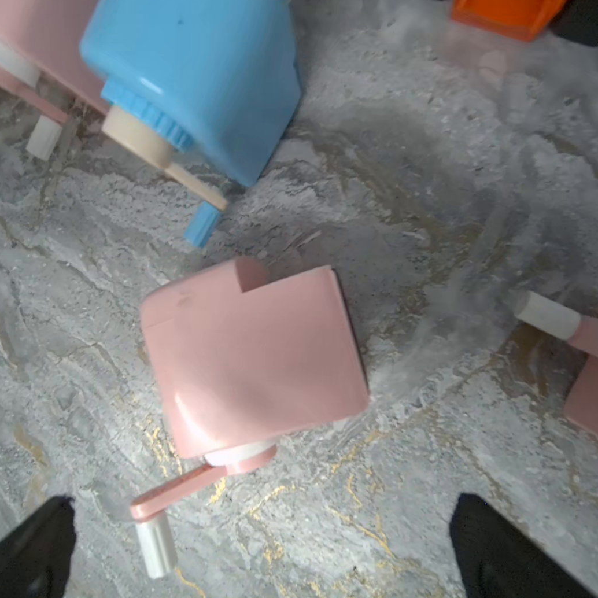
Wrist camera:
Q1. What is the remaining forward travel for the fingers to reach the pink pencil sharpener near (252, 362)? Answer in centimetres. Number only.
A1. 5

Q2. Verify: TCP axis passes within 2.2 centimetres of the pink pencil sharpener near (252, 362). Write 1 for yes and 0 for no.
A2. 1

